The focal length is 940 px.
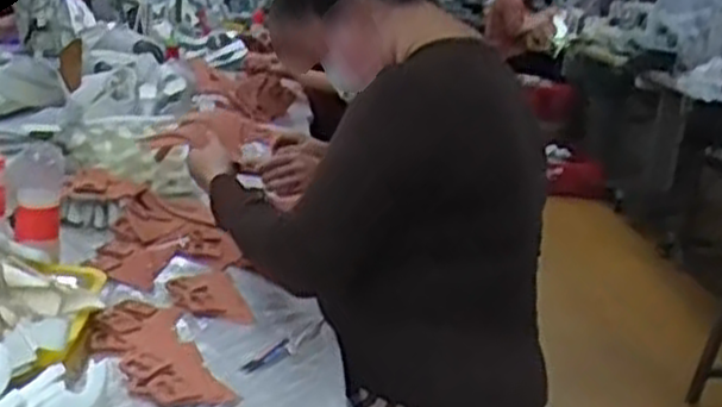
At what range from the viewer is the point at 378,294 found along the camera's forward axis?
4.077 feet

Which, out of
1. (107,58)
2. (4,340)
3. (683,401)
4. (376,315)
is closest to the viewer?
(4,340)

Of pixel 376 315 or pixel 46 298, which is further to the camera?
pixel 376 315

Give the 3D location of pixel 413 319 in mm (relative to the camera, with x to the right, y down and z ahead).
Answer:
(69, 152, 1240)

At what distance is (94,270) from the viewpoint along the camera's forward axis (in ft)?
4.132

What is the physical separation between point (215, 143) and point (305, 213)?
22.2 centimetres

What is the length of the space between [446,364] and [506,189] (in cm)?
24.3

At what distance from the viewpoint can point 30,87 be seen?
5.280 ft

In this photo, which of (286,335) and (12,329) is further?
(286,335)

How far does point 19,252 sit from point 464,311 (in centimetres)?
59.1

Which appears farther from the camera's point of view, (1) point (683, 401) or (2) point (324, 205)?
(1) point (683, 401)

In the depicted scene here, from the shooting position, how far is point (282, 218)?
126.2cm

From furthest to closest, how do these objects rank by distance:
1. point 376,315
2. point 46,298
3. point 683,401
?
1. point 683,401
2. point 376,315
3. point 46,298

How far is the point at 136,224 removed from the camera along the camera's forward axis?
153.1 cm

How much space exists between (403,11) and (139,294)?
1.744 ft

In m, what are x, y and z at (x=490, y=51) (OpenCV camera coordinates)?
(0.165, -0.193, 1.195)

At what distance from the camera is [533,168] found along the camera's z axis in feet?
4.230

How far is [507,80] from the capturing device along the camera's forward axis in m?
1.227

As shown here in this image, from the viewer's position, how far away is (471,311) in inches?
48.24

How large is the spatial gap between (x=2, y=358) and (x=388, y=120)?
1.701 feet

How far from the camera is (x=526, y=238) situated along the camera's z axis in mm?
1270

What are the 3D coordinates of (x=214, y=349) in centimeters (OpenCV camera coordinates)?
(-18.1, 18.1, 116.9)

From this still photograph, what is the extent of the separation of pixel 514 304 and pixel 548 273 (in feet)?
4.556
